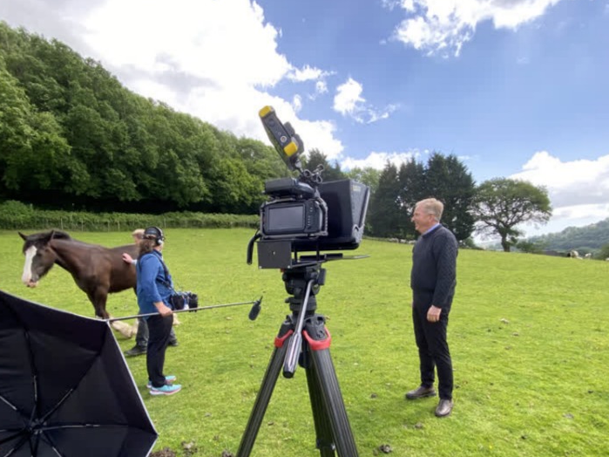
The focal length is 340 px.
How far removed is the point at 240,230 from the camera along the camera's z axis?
3557 cm

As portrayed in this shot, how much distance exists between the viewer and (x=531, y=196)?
50.6m

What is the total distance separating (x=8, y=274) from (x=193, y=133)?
3903 cm

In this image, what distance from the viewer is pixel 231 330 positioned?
23.2 ft

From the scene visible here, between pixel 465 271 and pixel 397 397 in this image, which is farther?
pixel 465 271

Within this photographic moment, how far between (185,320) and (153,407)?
12.8ft

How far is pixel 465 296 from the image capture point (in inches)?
404

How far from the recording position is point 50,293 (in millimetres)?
9959

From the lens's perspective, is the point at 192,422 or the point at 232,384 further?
the point at 232,384

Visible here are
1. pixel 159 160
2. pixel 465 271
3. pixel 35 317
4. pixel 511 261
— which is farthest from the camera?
pixel 159 160

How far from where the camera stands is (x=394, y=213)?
1932 inches

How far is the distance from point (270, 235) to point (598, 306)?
35.2 ft

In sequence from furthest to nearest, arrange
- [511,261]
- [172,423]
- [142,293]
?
1. [511,261]
2. [142,293]
3. [172,423]

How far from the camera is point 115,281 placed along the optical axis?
6427 mm

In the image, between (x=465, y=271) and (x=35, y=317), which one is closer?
(x=35, y=317)

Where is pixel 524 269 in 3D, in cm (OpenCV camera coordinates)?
(1062, 201, 1666)

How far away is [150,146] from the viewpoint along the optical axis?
126 ft

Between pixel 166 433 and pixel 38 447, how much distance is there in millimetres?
1923

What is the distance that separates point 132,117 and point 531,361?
43570 millimetres

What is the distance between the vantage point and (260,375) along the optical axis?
483 cm

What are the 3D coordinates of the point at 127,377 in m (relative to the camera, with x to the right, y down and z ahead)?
(-0.92, 0.77, 1.72)

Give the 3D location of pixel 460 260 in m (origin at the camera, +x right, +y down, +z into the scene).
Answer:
(9.24, 1.89, 20.31)

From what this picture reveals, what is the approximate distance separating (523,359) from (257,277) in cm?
969
